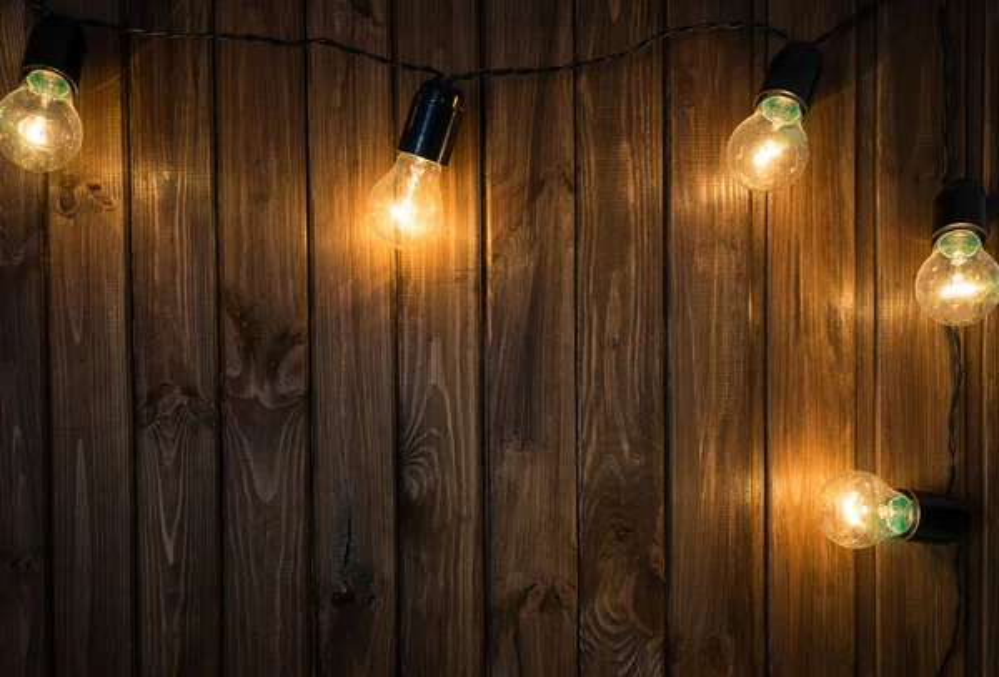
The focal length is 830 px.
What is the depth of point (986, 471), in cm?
65.6
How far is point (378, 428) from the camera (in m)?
0.656
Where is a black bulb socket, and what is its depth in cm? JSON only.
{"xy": [433, 122], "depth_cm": 60.4}
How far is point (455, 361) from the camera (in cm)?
65.7
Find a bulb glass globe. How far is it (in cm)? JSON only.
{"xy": [864, 511], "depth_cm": 62.0}
